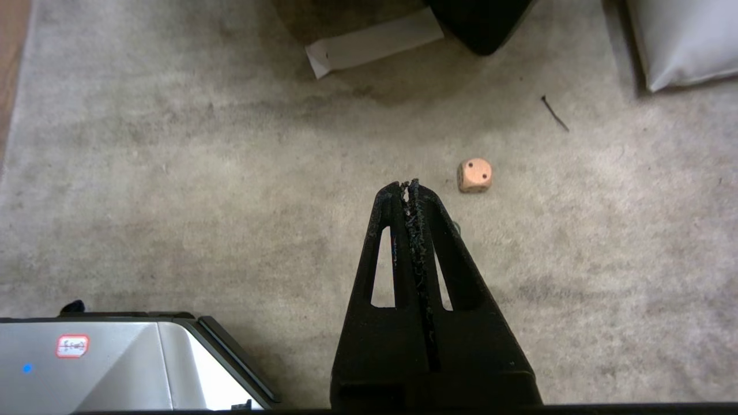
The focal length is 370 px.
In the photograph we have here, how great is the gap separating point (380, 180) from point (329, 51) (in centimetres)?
27.7

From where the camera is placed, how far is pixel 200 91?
2.329 feet

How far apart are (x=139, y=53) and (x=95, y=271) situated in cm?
42.6

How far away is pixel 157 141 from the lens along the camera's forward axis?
2.245 feet

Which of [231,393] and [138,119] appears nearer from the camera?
[231,393]

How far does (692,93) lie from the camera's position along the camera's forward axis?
68.5 cm

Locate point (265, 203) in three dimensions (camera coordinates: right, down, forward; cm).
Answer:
(-18.3, -0.4, 64.8)

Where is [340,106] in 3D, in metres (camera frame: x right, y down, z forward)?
(-0.058, -0.182, 0.694)

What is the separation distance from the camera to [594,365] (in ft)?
1.848

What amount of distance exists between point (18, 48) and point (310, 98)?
0.604 m

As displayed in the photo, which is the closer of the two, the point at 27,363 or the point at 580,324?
the point at 27,363

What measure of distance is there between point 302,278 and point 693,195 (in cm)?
67.6

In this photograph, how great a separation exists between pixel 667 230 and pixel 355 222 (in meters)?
0.521

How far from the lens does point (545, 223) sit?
62.5 centimetres

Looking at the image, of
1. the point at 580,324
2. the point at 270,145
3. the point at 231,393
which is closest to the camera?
the point at 231,393

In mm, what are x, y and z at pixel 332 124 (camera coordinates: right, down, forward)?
(-72, -148, 685)

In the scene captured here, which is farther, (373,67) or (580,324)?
(373,67)

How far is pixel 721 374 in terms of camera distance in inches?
21.82

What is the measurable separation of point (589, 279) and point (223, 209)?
618 mm

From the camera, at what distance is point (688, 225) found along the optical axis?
62.1cm

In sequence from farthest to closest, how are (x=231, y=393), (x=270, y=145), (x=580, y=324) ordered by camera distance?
(x=270, y=145)
(x=580, y=324)
(x=231, y=393)

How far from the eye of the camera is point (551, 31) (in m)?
0.726

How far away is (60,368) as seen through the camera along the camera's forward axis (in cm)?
36.0
